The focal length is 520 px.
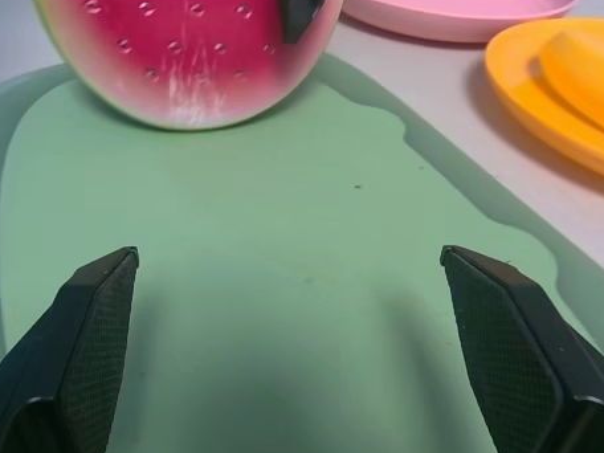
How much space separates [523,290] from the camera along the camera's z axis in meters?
0.104

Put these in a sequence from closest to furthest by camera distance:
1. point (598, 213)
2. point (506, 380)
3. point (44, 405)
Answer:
point (44, 405) → point (506, 380) → point (598, 213)

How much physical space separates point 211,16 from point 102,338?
6.76 inches

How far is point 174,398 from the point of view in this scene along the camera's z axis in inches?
6.04

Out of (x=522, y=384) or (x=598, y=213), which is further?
(x=598, y=213)

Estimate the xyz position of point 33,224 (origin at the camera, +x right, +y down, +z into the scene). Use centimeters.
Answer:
(-10.6, -0.1, 19.6)

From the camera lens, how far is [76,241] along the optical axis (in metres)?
0.194

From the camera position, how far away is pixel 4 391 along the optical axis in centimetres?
7.4

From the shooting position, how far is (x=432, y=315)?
7.35 inches

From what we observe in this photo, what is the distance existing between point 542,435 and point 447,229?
14.0cm

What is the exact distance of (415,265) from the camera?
20.4 cm

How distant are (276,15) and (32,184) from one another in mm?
131

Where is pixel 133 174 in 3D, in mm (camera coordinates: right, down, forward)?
(-75, -23, 226)

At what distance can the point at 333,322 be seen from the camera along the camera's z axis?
0.180 meters

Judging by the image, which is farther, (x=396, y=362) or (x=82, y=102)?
(x=82, y=102)

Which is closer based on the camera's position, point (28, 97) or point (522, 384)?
point (522, 384)

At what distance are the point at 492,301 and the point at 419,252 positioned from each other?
0.337 feet

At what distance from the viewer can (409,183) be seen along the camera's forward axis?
0.242 m

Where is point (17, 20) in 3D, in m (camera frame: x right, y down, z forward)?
(-0.184, -0.134, 0.320)

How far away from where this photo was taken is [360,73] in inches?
12.64

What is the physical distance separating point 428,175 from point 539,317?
0.157 metres

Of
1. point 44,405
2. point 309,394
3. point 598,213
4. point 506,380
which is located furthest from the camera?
point 598,213

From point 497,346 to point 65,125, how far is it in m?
0.220
